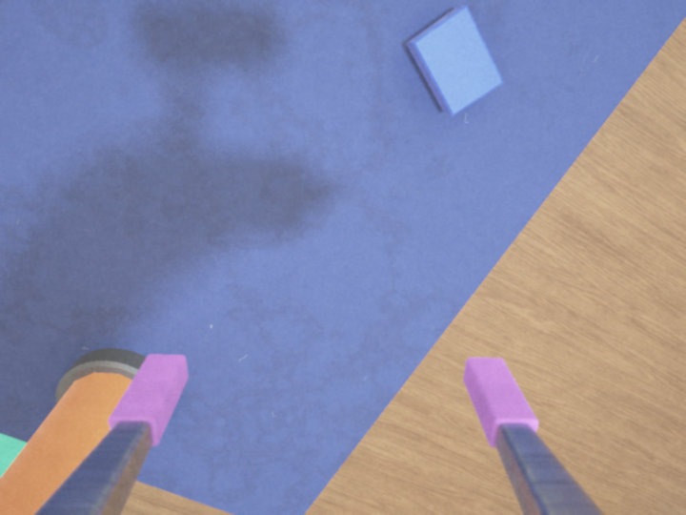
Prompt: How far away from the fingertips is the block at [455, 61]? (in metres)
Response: 0.225 metres.

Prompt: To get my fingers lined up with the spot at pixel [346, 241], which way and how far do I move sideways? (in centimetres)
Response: Right: 1.1 centimetres.

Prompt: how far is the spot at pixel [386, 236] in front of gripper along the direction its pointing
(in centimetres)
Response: 22.5 centimetres.

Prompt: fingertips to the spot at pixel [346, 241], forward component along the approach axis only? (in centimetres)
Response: 22.5 centimetres.

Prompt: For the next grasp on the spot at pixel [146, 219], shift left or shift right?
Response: Left.

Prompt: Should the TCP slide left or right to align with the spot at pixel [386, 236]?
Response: Right.

